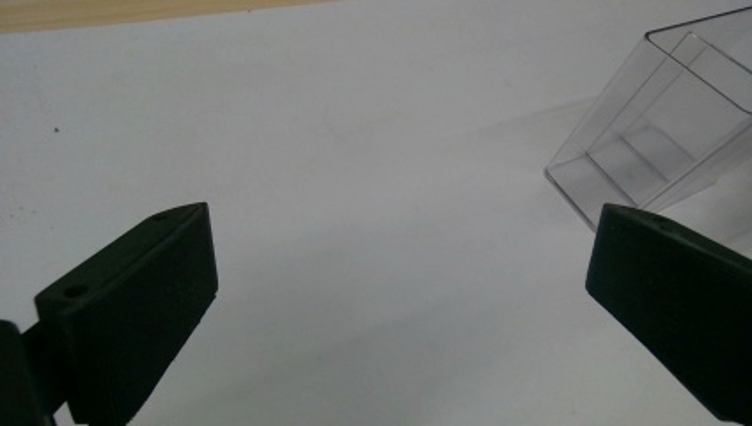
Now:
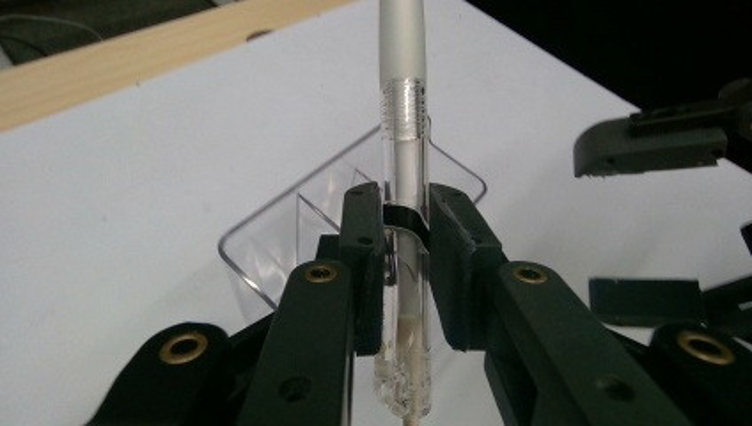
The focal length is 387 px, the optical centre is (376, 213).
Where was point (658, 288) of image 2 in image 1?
moved
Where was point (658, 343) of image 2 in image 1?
on the gripper
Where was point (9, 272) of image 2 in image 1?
[368, 82]
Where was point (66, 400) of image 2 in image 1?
[409, 170]
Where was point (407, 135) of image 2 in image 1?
out of view
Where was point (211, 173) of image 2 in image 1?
[507, 61]
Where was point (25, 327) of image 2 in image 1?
[380, 118]
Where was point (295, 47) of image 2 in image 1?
out of view
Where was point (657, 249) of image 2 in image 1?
out of view
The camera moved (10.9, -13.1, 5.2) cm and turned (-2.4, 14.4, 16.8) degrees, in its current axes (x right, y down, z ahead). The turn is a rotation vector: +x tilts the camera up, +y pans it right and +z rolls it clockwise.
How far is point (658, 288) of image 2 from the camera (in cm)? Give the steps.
Same point in image 1: it moved, so can't triangulate
Estimated depth: about 17.1 cm
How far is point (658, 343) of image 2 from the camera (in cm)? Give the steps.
Same point in image 1: it moves with the camera, so can't triangulate
Estimated depth: about 6.0 cm
